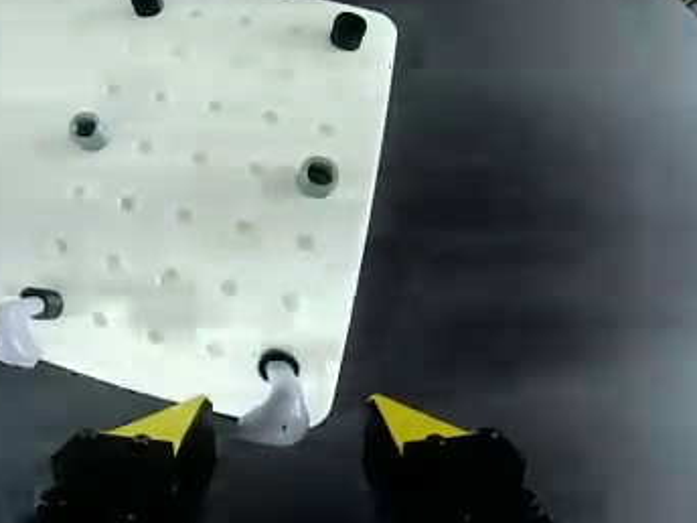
whats closer to the camera the white earbud located at (278,420) or the spot at pixel (221,467)
A) the spot at pixel (221,467)
B) the white earbud located at (278,420)
Answer:
B
whats closer to the camera the spot at pixel (558,256) or the spot at pixel (268,426)
A) the spot at pixel (558,256)
B) the spot at pixel (268,426)
Answer:
B
For this image, determine the depth of the spot at pixel (308,260).
A) 139 mm
B) 231 mm
Answer:
A
How far away from the viewer does the spot at pixel (90,242) sit?
A) 124 mm
B) 73 mm
C) 210 mm
Answer:
A
How far from the camera would you say the spot at pixel (45,294) is?
A) 111 mm
B) 219 mm
C) 431 mm
Answer:
A
Give the depth of the spot at pixel (321,256) relative to the camera.
A) 419 mm
B) 140 mm
C) 80 mm
D) 242 mm
Answer:
B
